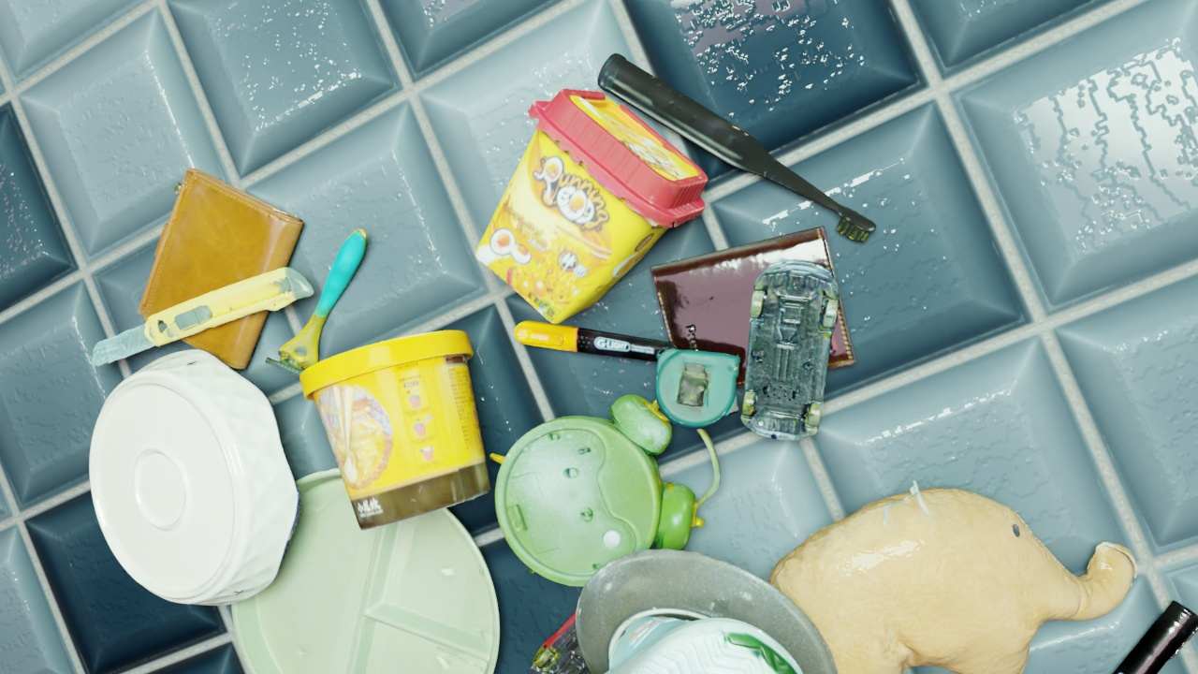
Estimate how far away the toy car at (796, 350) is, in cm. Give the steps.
Edges: (798, 260), (780, 439)
Actual size parallel to the image plane ≈ 11.7 cm
Size in pixels = √((798 - 780)² + (439 - 260)²) = 180 px
Focal length ≈ 860 px
Depth = focal length × actual size / size in pixels = 860 × 11.7 / 180 = 55.9 cm
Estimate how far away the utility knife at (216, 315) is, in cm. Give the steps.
Edges: (93, 348), (307, 279)
Actual size parallel to the image plane ≈ 17.5 cm
Size in pixels = √((307 - 93)² + (348 - 279)²) = 225 px
Depth = focal length × actual size / size in pixels = 860 × 17.5 / 225 = 66.9 cm
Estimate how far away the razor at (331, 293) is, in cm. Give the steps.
Edges: (367, 232), (278, 367)
Actual size parallel to the image plane ≈ 12.4 cm
Size in pixels = √((367 - 278)² + (367 - 232)²) = 162 px
Depth = focal length × actual size / size in pixels = 860 × 12.4 / 162 = 65.8 cm
